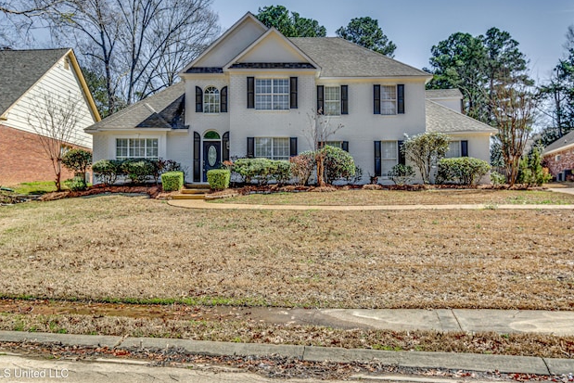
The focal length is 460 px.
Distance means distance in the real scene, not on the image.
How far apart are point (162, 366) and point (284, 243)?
18.7 feet

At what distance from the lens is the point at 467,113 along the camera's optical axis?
135ft

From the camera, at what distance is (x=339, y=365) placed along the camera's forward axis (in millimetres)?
4516

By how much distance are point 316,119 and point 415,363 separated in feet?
55.7

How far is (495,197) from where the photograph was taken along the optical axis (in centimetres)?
1584

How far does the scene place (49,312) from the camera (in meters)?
6.26

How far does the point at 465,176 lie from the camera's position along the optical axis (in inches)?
789

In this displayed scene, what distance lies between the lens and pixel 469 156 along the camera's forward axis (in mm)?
21193

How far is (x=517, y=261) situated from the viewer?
8.38m

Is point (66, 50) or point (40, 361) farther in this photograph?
point (66, 50)

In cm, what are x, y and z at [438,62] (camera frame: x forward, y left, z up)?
(4538, -1497, 1277)

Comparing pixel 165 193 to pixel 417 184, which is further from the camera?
pixel 417 184

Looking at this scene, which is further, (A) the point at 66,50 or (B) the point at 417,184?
(A) the point at 66,50

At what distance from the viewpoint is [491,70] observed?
42905 mm

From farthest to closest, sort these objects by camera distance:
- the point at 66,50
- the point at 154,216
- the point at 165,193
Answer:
the point at 66,50 → the point at 165,193 → the point at 154,216

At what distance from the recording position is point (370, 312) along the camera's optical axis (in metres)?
6.15

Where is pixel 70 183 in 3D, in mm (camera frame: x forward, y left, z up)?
(21398, 10164, 392)

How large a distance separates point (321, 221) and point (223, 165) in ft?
30.4

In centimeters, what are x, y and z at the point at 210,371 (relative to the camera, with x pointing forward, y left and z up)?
(443, 75, -175)

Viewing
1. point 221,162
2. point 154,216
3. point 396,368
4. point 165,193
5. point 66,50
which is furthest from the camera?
point 66,50

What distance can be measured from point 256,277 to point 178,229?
14.3ft

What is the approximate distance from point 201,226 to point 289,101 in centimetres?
1039

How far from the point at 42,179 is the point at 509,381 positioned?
26080 millimetres
